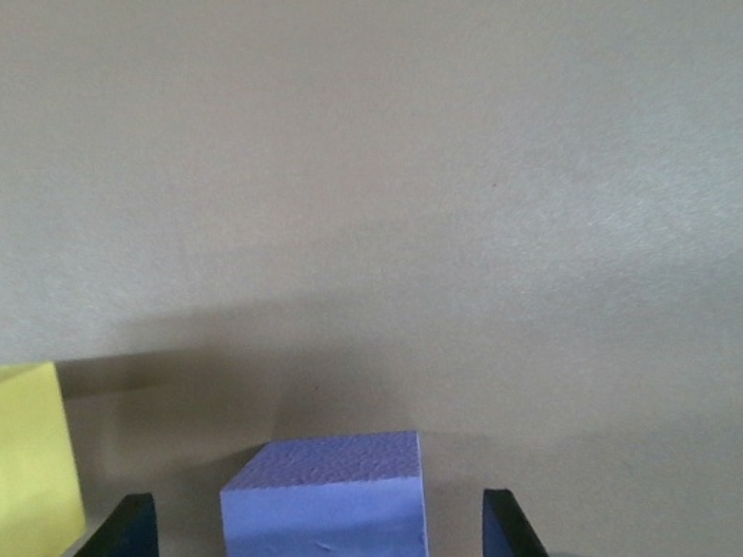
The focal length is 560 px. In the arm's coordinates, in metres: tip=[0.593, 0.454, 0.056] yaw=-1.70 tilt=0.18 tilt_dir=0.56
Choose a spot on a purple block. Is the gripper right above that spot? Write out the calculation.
Purple block: pixel (322, 513)
Going straight down, the gripper lands at: (320, 501)
Offset right in the picture ≈ 0.003 m
Offset up in the picture ≈ 0.002 m
Picture right, in the arm's axes = (cos(yaw), sin(yaw)) = (cos(-1.70), sin(-1.70)) = (-0.129, -0.992)
Picture up, in the arm's axes = (-sin(yaw), cos(yaw)) = (0.992, -0.129)
Move = offset right × picture right + offset up × picture up = 0.003 × (-0.129, -0.992) + 0.002 × (0.992, -0.129) = (0.002, -0.003) m
Target = tip + move = (0.593, 0.454) + (0.002, -0.003) = (0.595, 0.451) m
Distance to move = √(0.002² + (-0.003)²) = 0.004 m
Lined up (within 0.02 m)? 0.004 < 0.02, so yes
